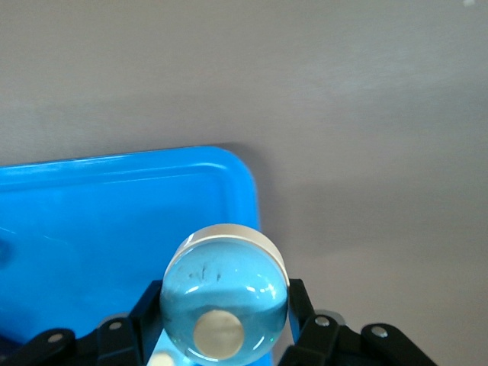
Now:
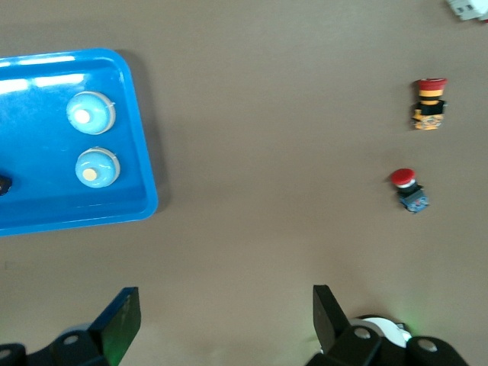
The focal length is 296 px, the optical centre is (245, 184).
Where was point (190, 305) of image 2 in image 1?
out of view
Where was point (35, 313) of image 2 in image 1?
out of view
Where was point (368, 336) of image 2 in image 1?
on the gripper
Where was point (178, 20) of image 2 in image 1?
[340, 96]
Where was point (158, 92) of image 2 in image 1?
[289, 213]
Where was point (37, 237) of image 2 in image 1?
out of view
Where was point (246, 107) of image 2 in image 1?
[441, 240]
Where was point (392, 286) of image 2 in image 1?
out of view
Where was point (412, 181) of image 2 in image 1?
out of view
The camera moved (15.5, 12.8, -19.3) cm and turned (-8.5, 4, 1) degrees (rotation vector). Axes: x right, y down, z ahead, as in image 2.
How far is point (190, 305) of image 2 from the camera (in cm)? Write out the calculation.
In image 1: out of view, so can't triangulate
Depth ≈ 60.0 cm
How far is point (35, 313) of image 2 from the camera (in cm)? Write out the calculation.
In image 1: out of view, so can't triangulate
Depth ≈ 58.5 cm
